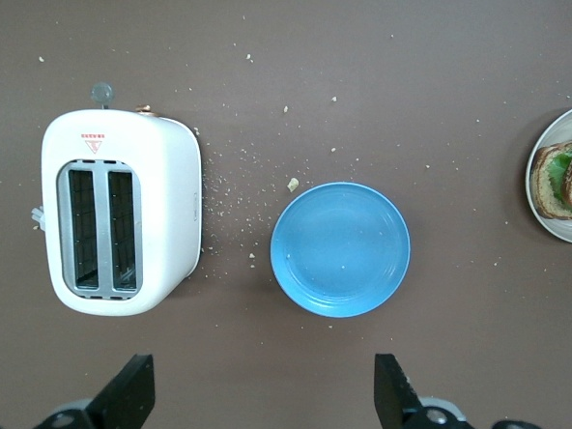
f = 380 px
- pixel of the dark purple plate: Not in the image
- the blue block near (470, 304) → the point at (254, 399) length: Not in view
- sandwich position in the image: (568, 178)
- the white toaster depth estimate: 416 millimeters
